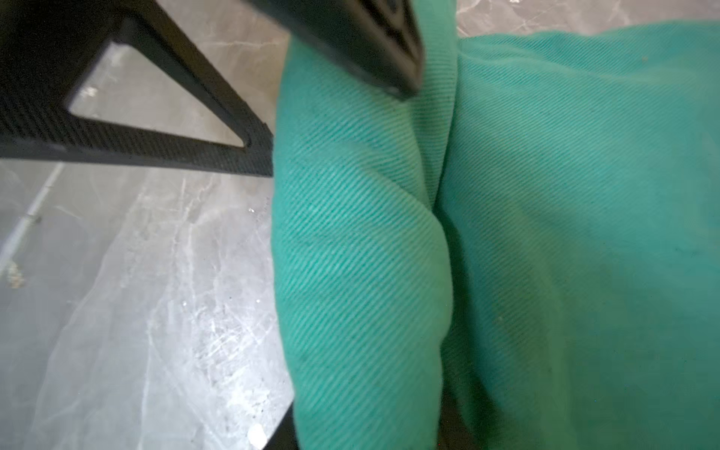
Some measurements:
The surface at (x=269, y=378) is at a depth of 0.116 meters.
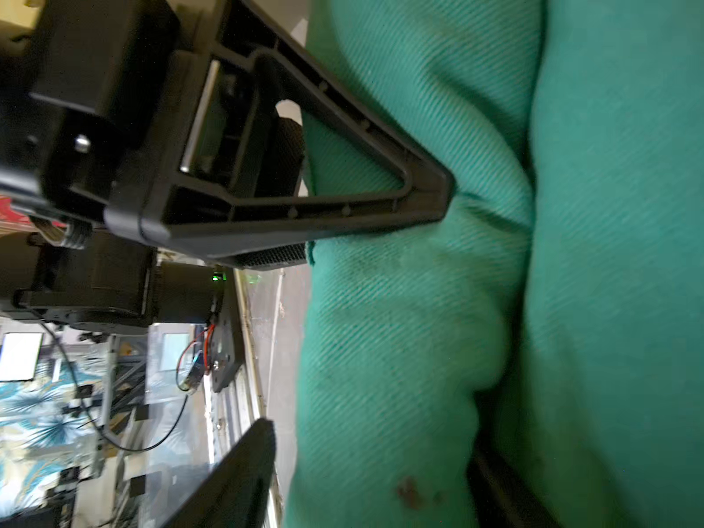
The surface at (x=271, y=347) is at a depth of 0.254 meters.
